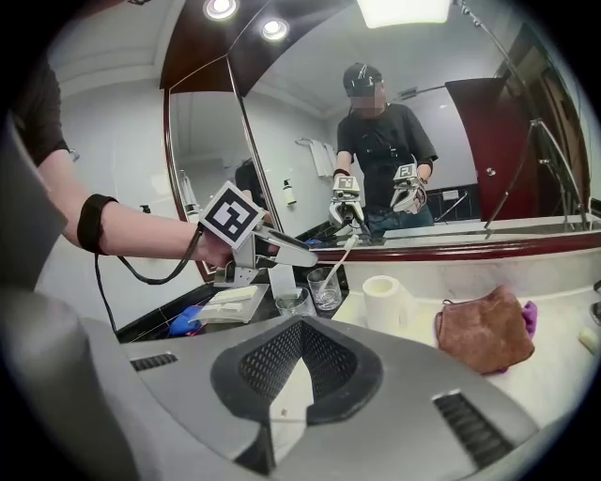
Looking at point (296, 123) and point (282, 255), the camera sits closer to point (282, 255).
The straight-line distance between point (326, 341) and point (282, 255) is 161 millimeters.
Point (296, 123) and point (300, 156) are 378 millimeters apart.
